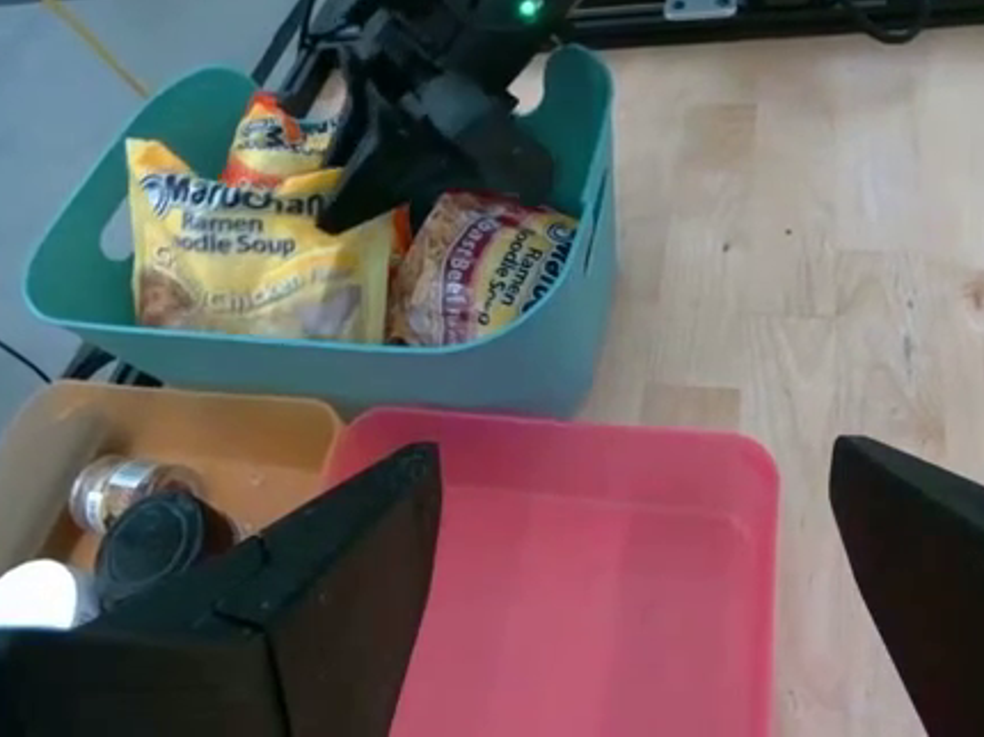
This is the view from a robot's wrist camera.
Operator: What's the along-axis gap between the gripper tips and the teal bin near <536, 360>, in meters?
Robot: The along-axis distance from the fingertips to the teal bin near <536, 360> works out to 0.178 m.
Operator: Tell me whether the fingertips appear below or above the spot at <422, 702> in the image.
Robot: In the image, the fingertips are above the spot at <422, 702>.
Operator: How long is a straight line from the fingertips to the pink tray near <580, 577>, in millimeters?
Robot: The pink tray near <580, 577> is located 239 mm from the end effector's fingertips.
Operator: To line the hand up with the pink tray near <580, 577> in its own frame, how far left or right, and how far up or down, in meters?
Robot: The in-plane displacement from the gripper axis to the pink tray near <580, 577> amounts to 0.003 m to the left and 0.160 m down.
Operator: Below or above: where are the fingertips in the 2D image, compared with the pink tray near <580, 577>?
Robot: In the 2D image, the fingertips are above the pink tray near <580, 577>.
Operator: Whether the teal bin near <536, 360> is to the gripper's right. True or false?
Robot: false
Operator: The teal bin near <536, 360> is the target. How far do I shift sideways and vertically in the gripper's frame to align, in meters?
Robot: In the tool frame, pointing the fingers straight at the teal bin near <536, 360> calls for a shift of 0.021 m to the left and 0.056 m down.
